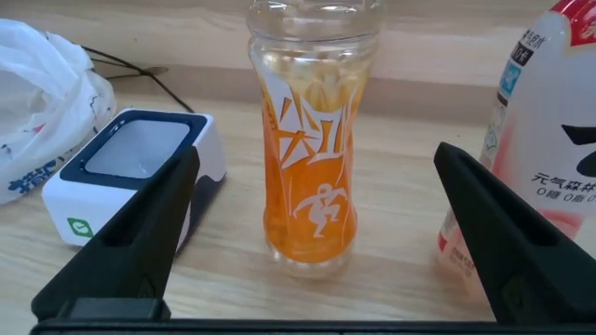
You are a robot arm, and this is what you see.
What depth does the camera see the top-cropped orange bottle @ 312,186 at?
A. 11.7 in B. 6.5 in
B
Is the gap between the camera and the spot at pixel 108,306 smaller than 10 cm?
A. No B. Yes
B
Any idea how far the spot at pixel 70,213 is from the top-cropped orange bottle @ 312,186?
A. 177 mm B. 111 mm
A
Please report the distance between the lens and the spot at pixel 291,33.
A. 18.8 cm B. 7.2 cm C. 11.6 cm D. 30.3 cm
C
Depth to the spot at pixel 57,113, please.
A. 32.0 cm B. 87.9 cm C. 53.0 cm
A
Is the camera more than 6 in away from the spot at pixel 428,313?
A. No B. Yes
B
